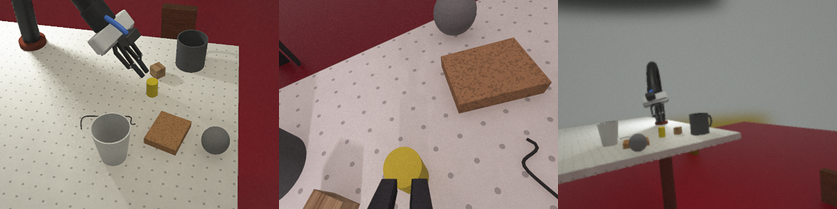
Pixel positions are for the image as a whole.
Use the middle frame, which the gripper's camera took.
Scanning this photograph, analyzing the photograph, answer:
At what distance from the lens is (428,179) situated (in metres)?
0.17

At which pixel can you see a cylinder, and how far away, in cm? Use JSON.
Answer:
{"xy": [404, 167], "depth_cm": 13.6}

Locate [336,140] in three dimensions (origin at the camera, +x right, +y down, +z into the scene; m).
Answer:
(-0.106, 0.047, 0.216)

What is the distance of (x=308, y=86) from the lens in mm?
283

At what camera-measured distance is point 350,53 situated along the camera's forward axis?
190.3 cm

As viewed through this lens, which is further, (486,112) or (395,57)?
(395,57)

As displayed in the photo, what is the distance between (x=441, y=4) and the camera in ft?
0.80

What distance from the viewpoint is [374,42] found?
1932 mm

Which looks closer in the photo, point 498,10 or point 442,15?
point 442,15

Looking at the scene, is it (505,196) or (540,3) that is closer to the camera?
(505,196)

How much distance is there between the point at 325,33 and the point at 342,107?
247.8 cm

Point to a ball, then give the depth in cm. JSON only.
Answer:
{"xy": [454, 15], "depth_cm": 24.0}

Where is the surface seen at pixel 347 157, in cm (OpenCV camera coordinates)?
(-8.4, 6.3, 20.0)

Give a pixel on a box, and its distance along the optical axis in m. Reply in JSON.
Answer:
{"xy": [492, 75], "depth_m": 0.202}

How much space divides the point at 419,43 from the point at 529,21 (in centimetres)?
18.2

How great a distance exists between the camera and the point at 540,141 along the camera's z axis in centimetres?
17.3

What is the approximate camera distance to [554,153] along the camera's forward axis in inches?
6.48

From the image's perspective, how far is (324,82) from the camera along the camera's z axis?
11.10 inches

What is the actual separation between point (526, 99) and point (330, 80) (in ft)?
0.95

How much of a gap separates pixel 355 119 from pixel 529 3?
355 mm
